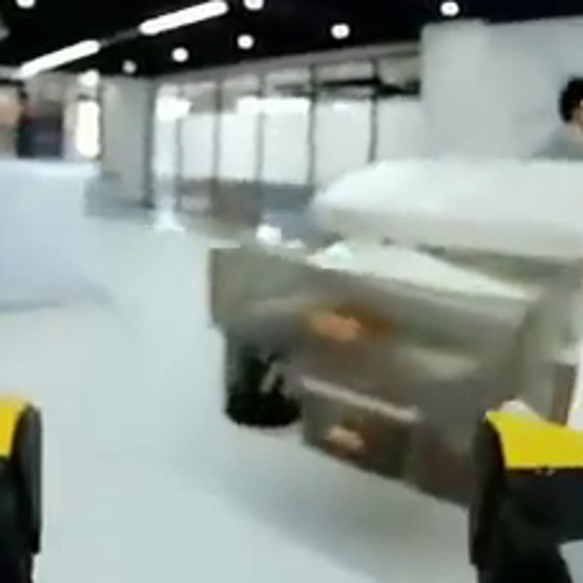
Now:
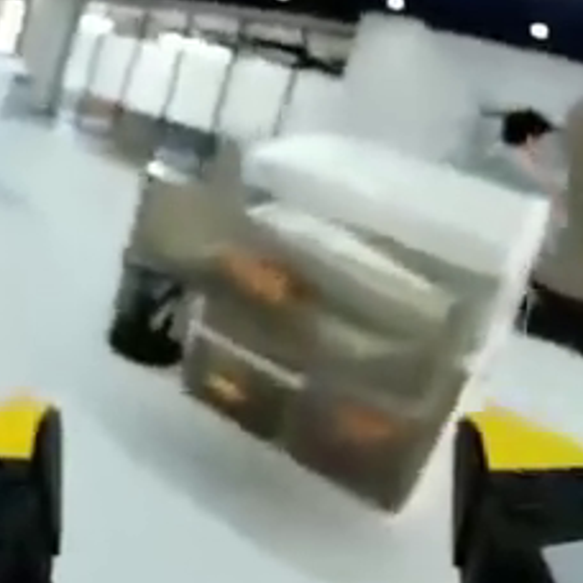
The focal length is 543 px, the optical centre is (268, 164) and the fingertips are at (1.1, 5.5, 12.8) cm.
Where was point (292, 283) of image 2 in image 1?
[363, 320]
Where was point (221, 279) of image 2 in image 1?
[303, 333]
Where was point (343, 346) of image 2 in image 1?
[424, 374]
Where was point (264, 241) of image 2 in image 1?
[336, 285]
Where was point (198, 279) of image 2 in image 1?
[285, 338]
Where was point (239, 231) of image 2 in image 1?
[311, 281]
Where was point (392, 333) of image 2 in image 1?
[473, 345]
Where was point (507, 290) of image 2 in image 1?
out of view
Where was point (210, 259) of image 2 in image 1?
[291, 315]
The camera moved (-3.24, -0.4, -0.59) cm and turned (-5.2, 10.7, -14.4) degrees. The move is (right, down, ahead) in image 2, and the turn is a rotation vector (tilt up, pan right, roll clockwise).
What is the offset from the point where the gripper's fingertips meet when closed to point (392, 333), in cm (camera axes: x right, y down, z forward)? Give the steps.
Match in image 1: (473, 345)
Lens distortion: significant, but it mostly cancels in the depth
Without the rotation = (473, 345) rotated by (5.2, -10.7, 14.4) degrees = (320, 315)
Parallax in x = 320 - 392 = -72 px
Pixels from centre = 320 - 268 = 52 px
Depth = (focal length * move right - pixels from centre * move ahead) / parallax = (543 * (-3.24) - 52 * (-0.59)) / (-72) = (-1759.32 - (-30.68)) / (-72) = -1728.64 / (-72) = 24.0 cm
Right of the camera: about 5.8 cm
Down from the camera: about 7.9 cm
Offset = (right, down, depth) - fingertips = (5.8, 7.9, 24.0) - (1.1, 5.5, 12.8) = (4.7, 2.4, 11.2) cm
Between the fingers? no
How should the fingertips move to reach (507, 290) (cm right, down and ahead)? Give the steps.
Match in image 1: out of view, so can't triangulate
Depth: about 32.9 cm
Right of the camera: about 15.9 cm
Down from the camera: about 8.3 cm
Offset = (right, down, depth) - fingertips = (15.9, 8.3, 32.9) - (1.1, 5.5, 12.8) = (14.8, 2.8, 20.1) cm
Between the fingers? no
